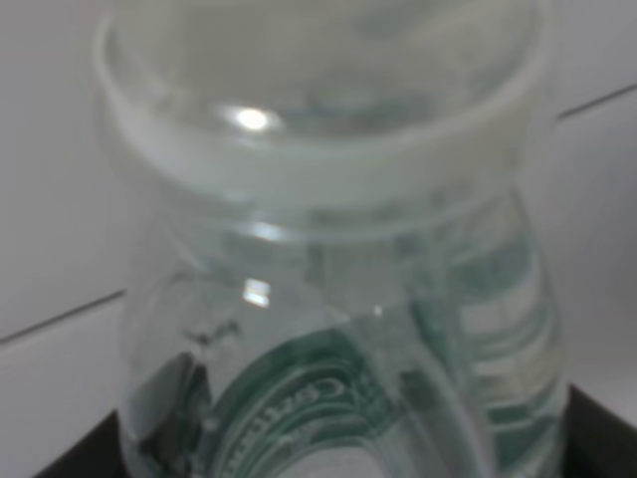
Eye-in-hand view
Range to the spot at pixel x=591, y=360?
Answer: 28.3 cm
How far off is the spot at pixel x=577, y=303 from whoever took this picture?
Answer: 27.8 cm
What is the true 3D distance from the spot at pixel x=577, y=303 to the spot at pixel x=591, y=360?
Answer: 2.9 cm
